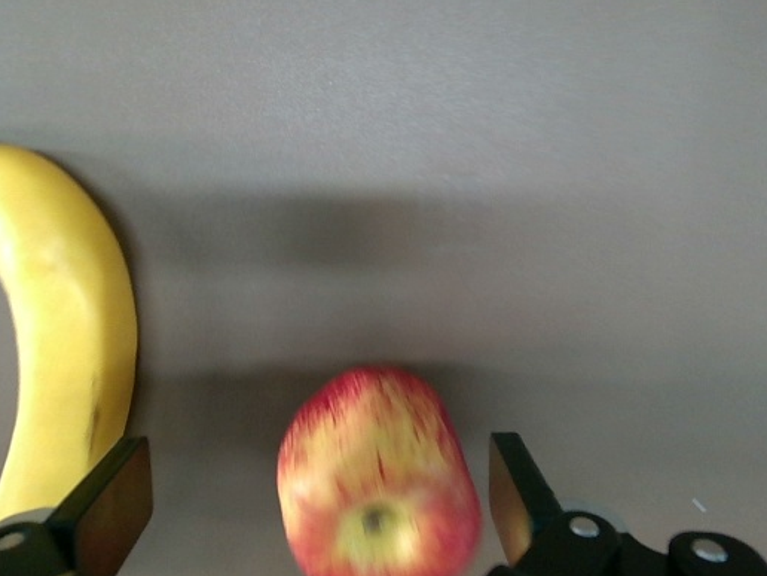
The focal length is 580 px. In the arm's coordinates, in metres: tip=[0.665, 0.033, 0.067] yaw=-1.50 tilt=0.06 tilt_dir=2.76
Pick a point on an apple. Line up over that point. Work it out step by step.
Apple: at (378, 484)
Going straight down, the gripper lands at: (332, 399)
Gap right in the picture: about 0.016 m
Gap up in the picture: about -0.020 m
Picture right, in the arm's axes = (cos(yaw), sin(yaw)) = (cos(-1.50), sin(-1.50)) = (0.071, -0.997)
Picture up, in the arm's axes = (-sin(yaw), cos(yaw)) = (0.997, 0.071)
Move = gap right * picture right + gap up * picture up = 0.016 * (0.071, -0.997) + (-0.020) * (0.997, 0.071) = (-0.019, -0.017) m
Goal = tip + move = (0.665, 0.033) + (-0.019, -0.017) = (0.646, 0.016) m
Length of the move = sqrt((-0.019)^2 + (-0.017)^2) = 0.025 m
Lined up already (within 0.02 m)? 0.025 >= 0.02, so no
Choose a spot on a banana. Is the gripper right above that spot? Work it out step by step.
Banana: at (58, 326)
Going straight down, the gripper lands at: (332, 399)
Gap right in the picture: about -0.097 m
Gap up in the picture: about 0.024 m
Picture right, in the arm's axes = (cos(yaw), sin(yaw)) = (cos(-1.50), sin(-1.50)) = (0.071, -0.997)
Picture up, in the arm's axes = (-sin(yaw), cos(yaw)) = (0.997, 0.071)
Move = gap right * picture right + gap up * picture up = -0.097 * (0.071, -0.997) + 0.024 * (0.997, 0.071) = (0.017, 0.098) m
Goal = tip + move = (0.665, 0.033) + (0.017, 0.098) = (0.682, 0.131) m
Length of the move = sqrt(0.017^2 + 0.098^2) = 0.099 m
Lined up (within 0.02 m)? 0.099 >= 0.02, so no
